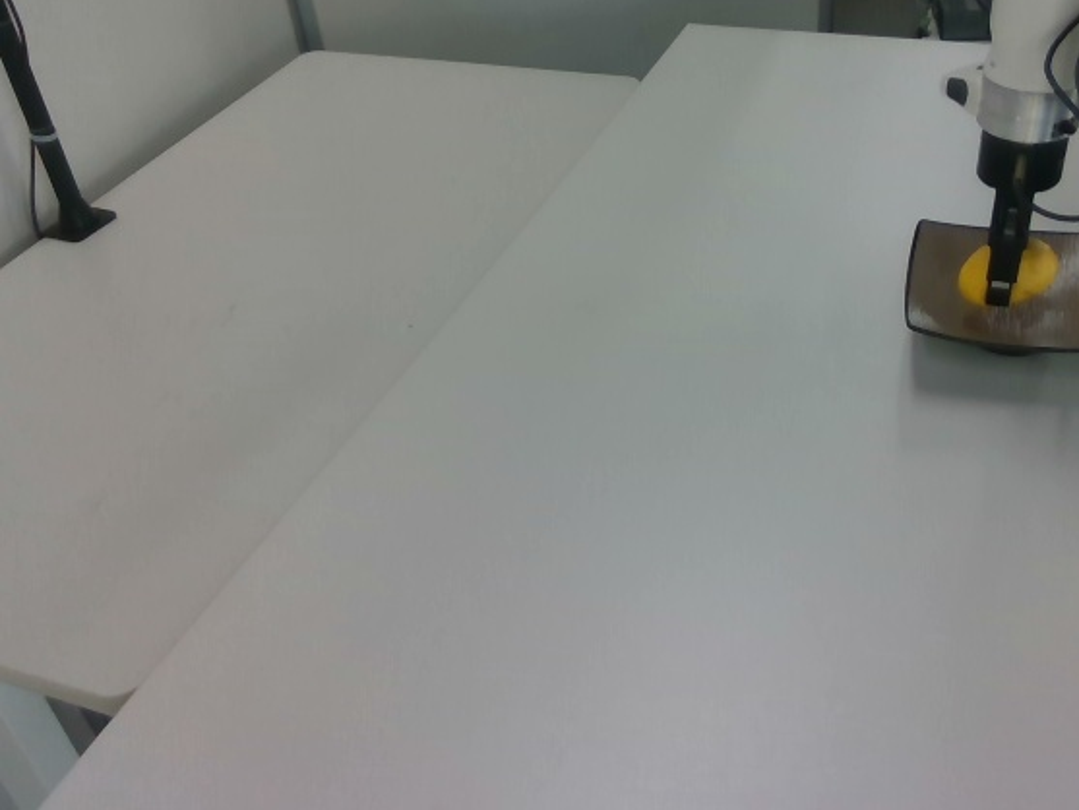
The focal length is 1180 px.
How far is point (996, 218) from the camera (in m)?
1.100
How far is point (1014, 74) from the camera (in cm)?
99.7
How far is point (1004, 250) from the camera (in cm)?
107.4
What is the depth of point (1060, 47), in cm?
97.0
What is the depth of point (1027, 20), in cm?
96.3
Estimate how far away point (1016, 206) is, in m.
1.070
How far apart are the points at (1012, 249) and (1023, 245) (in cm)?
3.9
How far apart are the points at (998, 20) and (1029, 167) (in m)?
0.137
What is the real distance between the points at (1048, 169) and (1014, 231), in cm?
6.2
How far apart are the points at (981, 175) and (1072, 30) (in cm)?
16.2
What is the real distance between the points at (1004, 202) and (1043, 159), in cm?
5.2
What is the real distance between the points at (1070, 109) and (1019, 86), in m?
0.051
